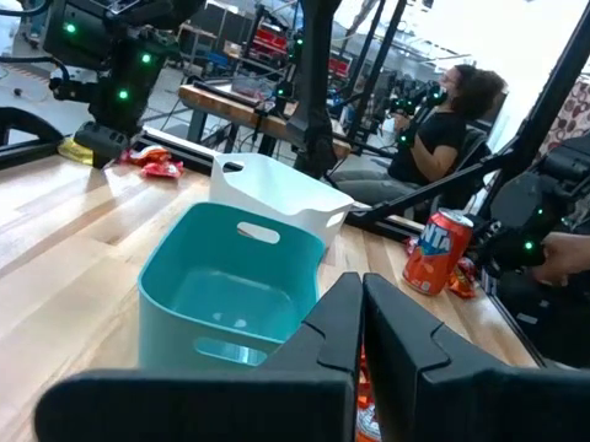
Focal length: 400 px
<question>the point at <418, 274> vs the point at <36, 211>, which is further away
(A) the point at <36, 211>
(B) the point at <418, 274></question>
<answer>(B)</answer>
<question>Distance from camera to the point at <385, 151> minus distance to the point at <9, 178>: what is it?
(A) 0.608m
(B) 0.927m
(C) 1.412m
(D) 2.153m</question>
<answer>(C)</answer>
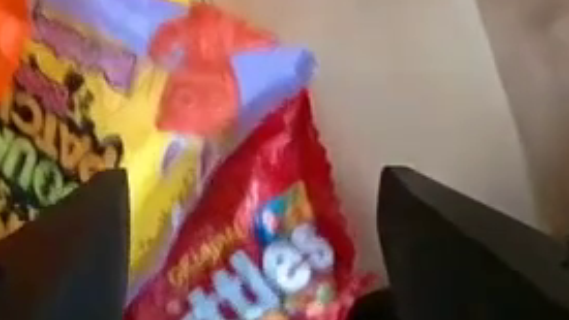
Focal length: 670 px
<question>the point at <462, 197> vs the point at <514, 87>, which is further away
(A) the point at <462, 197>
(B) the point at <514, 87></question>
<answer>(B)</answer>
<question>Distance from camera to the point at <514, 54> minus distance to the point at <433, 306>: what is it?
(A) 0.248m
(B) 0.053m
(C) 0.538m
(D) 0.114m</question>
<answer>(B)</answer>
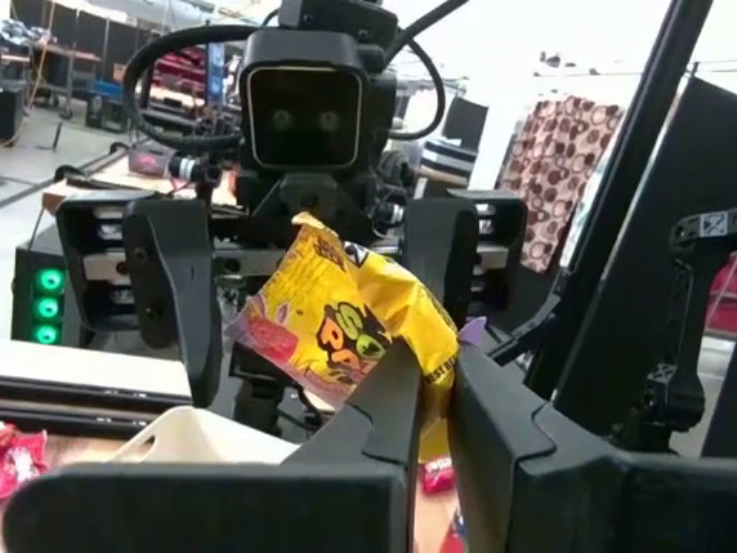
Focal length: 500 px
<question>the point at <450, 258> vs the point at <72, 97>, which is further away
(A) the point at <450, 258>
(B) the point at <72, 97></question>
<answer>(B)</answer>
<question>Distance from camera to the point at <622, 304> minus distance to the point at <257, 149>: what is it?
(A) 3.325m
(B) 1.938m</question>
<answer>(B)</answer>
